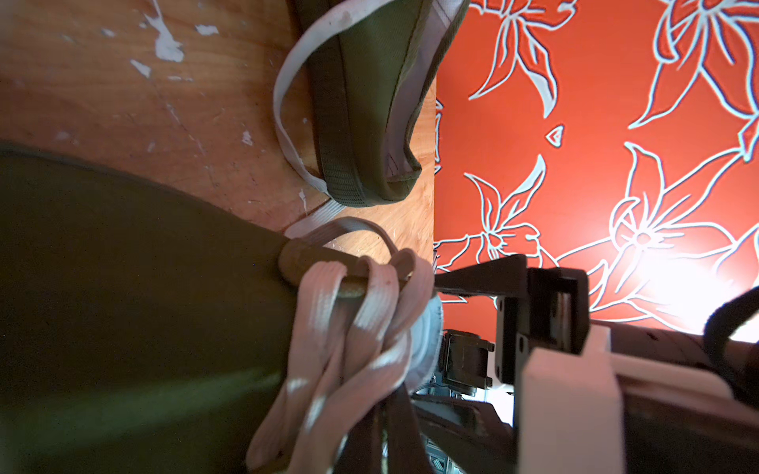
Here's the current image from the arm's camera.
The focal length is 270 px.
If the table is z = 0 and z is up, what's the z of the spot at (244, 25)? 0.000 meters
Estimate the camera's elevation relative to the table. 0.116 meters
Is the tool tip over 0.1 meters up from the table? no
